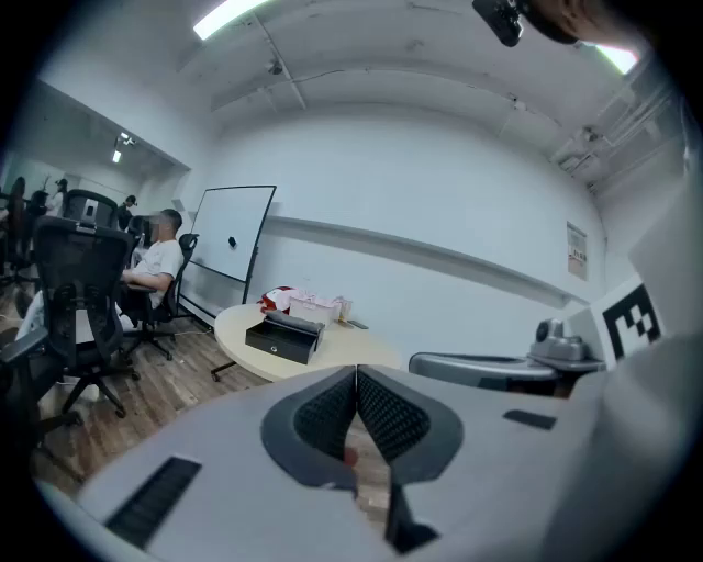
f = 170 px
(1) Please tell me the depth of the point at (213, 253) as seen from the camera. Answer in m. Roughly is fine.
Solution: ~1.4 meters
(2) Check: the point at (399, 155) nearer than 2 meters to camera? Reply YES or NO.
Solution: YES
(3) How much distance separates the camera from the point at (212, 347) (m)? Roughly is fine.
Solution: ~1.4 meters
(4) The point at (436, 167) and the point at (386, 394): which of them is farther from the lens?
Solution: the point at (436, 167)
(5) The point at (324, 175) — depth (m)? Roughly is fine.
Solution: ~1.3 meters
